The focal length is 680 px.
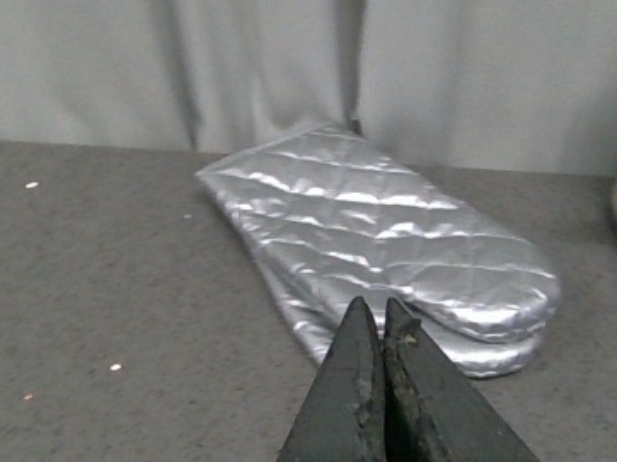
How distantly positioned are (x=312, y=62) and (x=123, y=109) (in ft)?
0.594

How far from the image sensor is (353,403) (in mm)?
76

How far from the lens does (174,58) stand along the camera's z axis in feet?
1.937

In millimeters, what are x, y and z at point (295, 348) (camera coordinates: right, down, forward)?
(-9, 77, 456)

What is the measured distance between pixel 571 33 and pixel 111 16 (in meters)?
0.379

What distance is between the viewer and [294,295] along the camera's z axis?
0.467 m

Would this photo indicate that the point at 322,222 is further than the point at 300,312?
Yes

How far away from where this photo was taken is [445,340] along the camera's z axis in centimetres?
43.9

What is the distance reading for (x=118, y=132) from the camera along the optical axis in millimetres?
631

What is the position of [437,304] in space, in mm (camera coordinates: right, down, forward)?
(82, 46, 437)

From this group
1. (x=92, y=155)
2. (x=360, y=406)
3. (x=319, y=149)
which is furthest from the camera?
(x=92, y=155)

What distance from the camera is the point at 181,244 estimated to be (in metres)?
0.534

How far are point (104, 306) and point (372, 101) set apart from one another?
0.280 m

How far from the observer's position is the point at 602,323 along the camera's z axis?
1.603 ft

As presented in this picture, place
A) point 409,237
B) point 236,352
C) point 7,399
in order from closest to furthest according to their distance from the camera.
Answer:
point 7,399 < point 236,352 < point 409,237

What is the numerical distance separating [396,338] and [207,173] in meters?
0.471

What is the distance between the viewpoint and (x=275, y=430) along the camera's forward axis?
40.3 cm

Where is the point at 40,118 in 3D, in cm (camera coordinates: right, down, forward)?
(-25.1, -10.5, 62.7)

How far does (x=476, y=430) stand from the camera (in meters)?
0.073

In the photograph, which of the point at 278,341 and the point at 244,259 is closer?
the point at 278,341

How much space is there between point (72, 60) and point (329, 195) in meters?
0.259

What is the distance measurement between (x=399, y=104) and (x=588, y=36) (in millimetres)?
162

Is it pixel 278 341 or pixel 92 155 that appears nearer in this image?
pixel 278 341
